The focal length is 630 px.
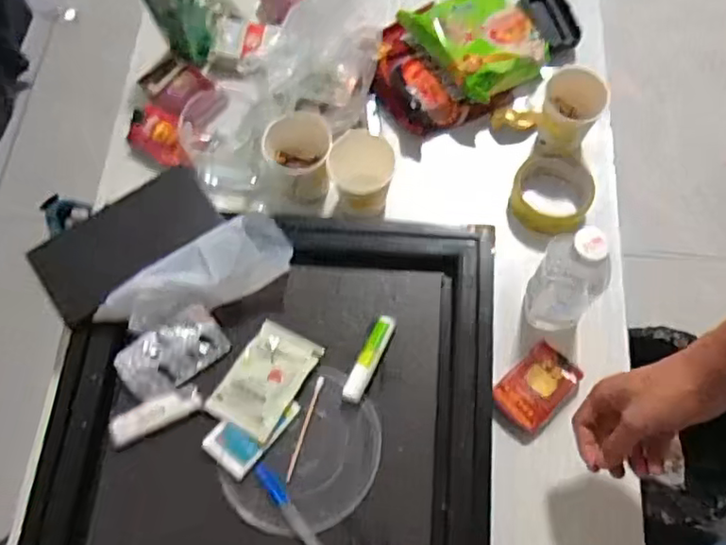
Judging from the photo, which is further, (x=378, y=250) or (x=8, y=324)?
(x=8, y=324)

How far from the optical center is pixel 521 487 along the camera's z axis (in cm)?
60.0

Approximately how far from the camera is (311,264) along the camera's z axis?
635 mm

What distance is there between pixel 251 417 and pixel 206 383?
5.9cm

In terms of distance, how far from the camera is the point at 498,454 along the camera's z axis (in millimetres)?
610

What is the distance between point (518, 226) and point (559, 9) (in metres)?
0.29

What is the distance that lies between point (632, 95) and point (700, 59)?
186mm

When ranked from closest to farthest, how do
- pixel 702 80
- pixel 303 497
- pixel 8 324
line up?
pixel 303 497 → pixel 8 324 → pixel 702 80

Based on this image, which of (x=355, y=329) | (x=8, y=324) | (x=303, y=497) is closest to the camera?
(x=303, y=497)

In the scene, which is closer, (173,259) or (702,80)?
(173,259)

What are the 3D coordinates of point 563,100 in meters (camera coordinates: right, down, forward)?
(0.232, -0.199, 0.709)

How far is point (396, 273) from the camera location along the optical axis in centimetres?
63.1

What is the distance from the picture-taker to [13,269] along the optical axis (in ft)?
4.20

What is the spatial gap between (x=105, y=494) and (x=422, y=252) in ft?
1.19

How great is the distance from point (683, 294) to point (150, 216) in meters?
1.01

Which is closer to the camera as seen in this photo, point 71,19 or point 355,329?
point 355,329

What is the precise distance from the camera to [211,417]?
58.3 cm

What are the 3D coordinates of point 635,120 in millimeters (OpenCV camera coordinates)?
(658, -366, 1461)

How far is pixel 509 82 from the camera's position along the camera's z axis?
73.4 cm

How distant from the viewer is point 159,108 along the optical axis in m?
0.77

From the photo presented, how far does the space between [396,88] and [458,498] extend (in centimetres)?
45.6

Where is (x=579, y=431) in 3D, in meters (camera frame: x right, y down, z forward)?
(0.188, 0.137, 0.528)

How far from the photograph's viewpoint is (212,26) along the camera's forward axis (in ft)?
2.58
